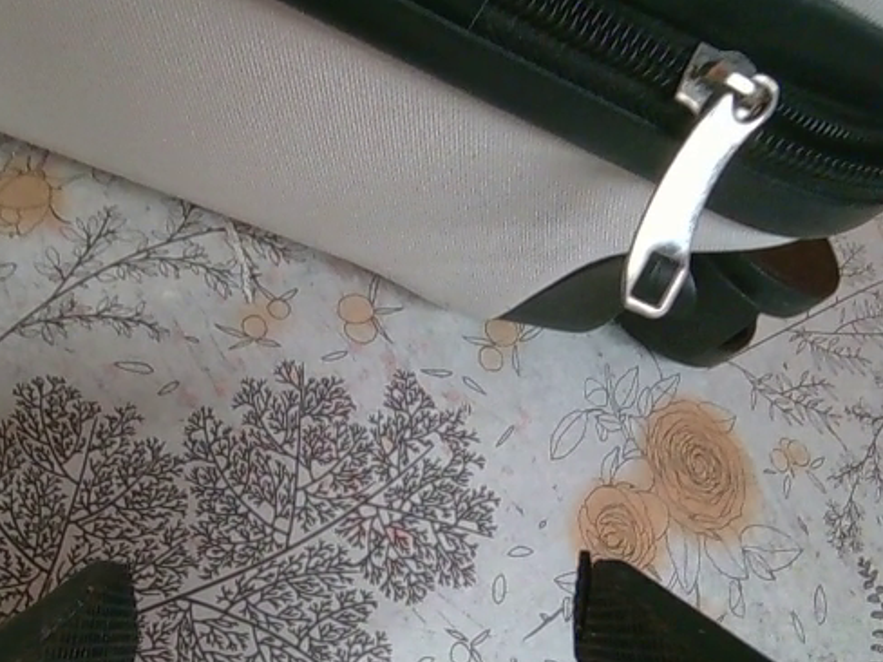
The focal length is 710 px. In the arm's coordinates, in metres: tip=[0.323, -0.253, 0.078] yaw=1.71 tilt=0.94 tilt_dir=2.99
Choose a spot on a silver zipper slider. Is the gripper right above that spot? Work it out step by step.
Silver zipper slider: pixel (731, 100)
Going straight down, the gripper lands at: (238, 625)
Offset right in the image: about 0.045 m
Offset up in the image: about 0.068 m
Image right, in the arm's axes = (cos(yaw), sin(yaw)) = (cos(1.71), sin(1.71)) = (-0.139, 0.990)
Image up, in the arm's axes = (-sin(yaw), cos(yaw)) = (-0.990, -0.139)
Move = offset right * image right + offset up * image up = 0.045 * (-0.139, 0.990) + 0.068 * (-0.990, -0.139) = (-0.074, 0.035) m
Goal = tip + move = (0.323, -0.253) + (-0.074, 0.035) = (0.249, -0.218) m
Distance to move = sqrt((-0.074)^2 + 0.035^2) = 0.082 m
Lined up (within 0.02 m)? 0.082 >= 0.02, so no
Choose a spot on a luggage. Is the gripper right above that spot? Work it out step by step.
Luggage: pixel (514, 118)
Going straight down, the gripper lands at: (238, 625)
Offset right in the image: about 0.023 m
Offset up in the image: about 0.078 m
Image right, in the arm's axes = (cos(yaw), sin(yaw)) = (cos(1.71), sin(1.71)) = (-0.139, 0.990)
Image up, in the arm's axes = (-sin(yaw), cos(yaw)) = (-0.990, -0.139)
Move = offset right * image right + offset up * image up = 0.023 * (-0.139, 0.990) + 0.078 * (-0.990, -0.139) = (-0.080, 0.012) m
Goal = tip + move = (0.323, -0.253) + (-0.080, 0.012) = (0.243, -0.241) m
Distance to move = sqrt((-0.080)^2 + 0.012^2) = 0.081 m
Lined up (within 0.02 m)? 0.081 >= 0.02, so no
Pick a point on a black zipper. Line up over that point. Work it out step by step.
Black zipper: pixel (543, 15)
Going straight down, the gripper lands at: (238, 625)
Offset right in the image: about 0.016 m
Offset up in the image: about 0.079 m
Image right, in the arm's axes = (cos(yaw), sin(yaw)) = (cos(1.71), sin(1.71)) = (-0.139, 0.990)
Image up, in the arm's axes = (-sin(yaw), cos(yaw)) = (-0.990, -0.139)
Move = offset right * image right + offset up * image up = 0.016 * (-0.139, 0.990) + 0.079 * (-0.990, -0.139) = (-0.080, 0.005) m
Goal = tip + move = (0.323, -0.253) + (-0.080, 0.005) = (0.243, -0.248) m
Distance to move = sqrt((-0.080)^2 + 0.005^2) = 0.080 m
Already lined up (within 0.02 m)? 0.080 >= 0.02, so no
